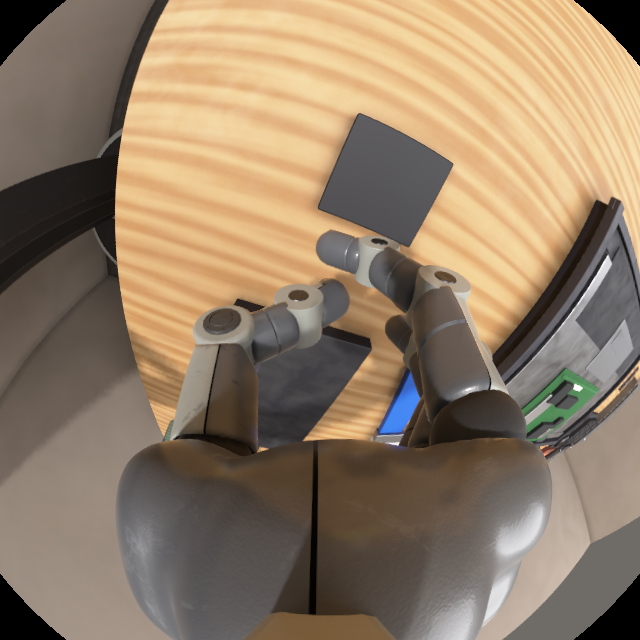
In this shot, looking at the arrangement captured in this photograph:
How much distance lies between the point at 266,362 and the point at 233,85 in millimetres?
292

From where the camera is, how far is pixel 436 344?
0.209 ft

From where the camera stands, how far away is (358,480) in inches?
1.07

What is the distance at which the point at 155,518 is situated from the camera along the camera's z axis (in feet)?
0.09

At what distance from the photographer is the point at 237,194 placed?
0.19 metres

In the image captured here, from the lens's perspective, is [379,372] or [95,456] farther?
[95,456]

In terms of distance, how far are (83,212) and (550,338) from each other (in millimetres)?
963

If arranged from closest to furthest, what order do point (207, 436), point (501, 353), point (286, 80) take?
point (207, 436) → point (286, 80) → point (501, 353)

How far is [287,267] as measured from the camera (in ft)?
0.77

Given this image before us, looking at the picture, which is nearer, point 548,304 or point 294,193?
point 294,193

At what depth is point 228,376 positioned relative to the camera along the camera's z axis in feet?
0.27

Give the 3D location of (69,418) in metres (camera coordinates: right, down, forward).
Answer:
(-0.867, 0.341, 0.482)

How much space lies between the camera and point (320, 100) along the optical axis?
0.14m

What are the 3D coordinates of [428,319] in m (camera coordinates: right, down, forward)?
(0.035, 0.000, 0.074)

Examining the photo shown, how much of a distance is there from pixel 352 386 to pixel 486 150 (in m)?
0.34

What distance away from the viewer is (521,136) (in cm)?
13.1

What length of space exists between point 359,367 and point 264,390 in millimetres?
134

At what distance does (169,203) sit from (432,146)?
0.25m

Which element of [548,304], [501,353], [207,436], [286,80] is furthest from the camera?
[501,353]

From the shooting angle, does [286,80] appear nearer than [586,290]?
Yes

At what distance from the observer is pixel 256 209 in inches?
7.82

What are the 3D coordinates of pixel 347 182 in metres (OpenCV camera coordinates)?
(0.022, -0.110, 0.175)

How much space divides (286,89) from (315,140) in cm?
5.3
